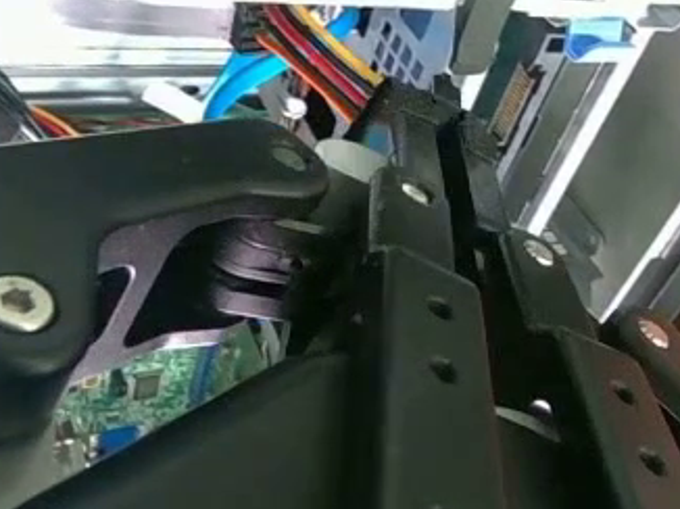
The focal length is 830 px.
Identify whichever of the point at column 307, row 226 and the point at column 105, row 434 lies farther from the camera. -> the point at column 105, row 434
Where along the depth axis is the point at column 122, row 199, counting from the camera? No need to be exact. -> approximately 92 mm
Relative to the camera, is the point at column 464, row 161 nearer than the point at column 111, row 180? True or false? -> false
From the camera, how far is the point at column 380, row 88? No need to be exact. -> approximately 157 mm
